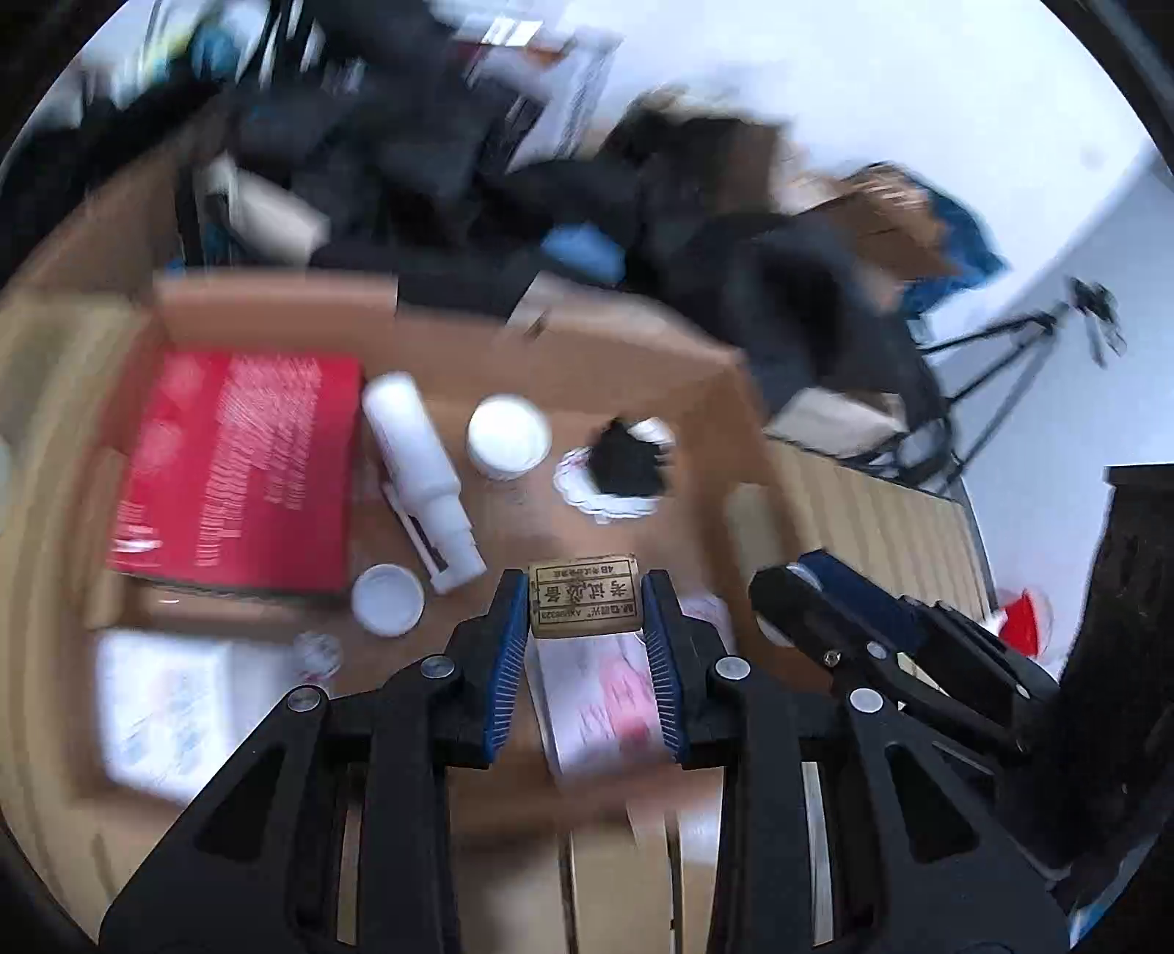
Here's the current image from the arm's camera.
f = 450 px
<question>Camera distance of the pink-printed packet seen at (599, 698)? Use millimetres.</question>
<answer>172 mm</answer>
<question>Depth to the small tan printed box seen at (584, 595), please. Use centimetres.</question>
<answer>12.7 cm</answer>
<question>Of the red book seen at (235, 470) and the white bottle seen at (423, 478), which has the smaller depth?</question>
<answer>the red book</answer>
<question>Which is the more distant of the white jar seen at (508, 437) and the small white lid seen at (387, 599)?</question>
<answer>the white jar</answer>
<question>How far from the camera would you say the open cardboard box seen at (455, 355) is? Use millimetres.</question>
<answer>205 mm</answer>
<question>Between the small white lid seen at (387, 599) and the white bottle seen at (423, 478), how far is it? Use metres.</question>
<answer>0.053 m</answer>
